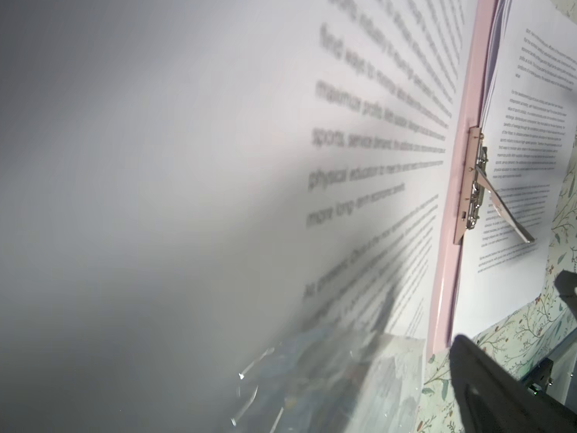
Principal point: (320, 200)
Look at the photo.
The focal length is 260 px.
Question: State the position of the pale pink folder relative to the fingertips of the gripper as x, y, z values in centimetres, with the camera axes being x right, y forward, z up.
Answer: (11.5, 13.9, -0.2)

